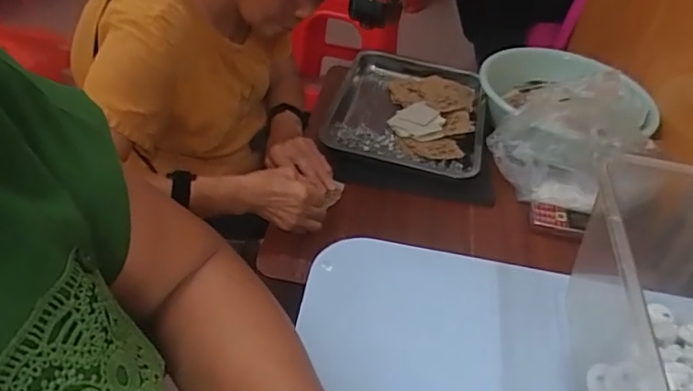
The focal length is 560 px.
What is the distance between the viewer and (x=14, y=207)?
0.22m

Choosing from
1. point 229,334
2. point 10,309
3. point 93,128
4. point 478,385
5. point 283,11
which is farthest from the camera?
point 283,11

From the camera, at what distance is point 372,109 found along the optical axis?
3.231 ft

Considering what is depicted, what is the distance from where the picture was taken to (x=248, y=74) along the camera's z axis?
0.89 meters

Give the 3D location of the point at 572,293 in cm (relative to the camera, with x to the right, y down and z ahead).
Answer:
(19.8, 8.6, 49.2)

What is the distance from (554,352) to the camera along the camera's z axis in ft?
1.46

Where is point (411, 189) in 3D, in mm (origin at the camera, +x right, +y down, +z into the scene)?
(101, -9, 877)

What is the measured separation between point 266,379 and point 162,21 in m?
0.52

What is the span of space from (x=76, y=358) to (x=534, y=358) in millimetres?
340

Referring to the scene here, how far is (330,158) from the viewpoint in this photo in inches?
34.50

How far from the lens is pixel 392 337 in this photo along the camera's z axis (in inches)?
17.67

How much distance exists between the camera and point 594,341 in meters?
0.45

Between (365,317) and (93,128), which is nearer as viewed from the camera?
(93,128)

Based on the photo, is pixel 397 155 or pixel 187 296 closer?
pixel 187 296

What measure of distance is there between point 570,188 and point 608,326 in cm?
41.2

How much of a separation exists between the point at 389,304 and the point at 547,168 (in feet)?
1.64

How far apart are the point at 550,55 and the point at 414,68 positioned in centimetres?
25.3

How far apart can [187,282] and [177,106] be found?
488 millimetres

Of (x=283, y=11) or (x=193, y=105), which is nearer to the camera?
(x=283, y=11)

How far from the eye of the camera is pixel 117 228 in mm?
281

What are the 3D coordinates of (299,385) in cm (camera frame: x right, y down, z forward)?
(-2.6, 10.3, 30.6)

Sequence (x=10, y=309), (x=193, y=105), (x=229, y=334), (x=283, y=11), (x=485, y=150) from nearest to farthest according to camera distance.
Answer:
1. (x=10, y=309)
2. (x=229, y=334)
3. (x=283, y=11)
4. (x=193, y=105)
5. (x=485, y=150)

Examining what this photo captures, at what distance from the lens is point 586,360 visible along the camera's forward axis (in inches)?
17.25
